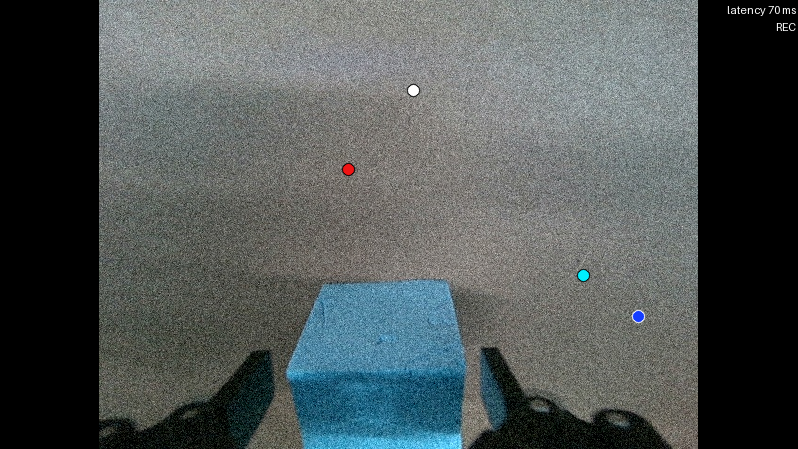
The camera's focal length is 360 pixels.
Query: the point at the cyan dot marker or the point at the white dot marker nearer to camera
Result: The point at the white dot marker.
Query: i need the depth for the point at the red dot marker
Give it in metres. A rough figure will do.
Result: Around 0.15 meters.
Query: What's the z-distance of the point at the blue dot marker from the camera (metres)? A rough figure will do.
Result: Around 0.18 meters.
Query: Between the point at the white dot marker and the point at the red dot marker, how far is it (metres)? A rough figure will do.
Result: Around 0.04 meters.
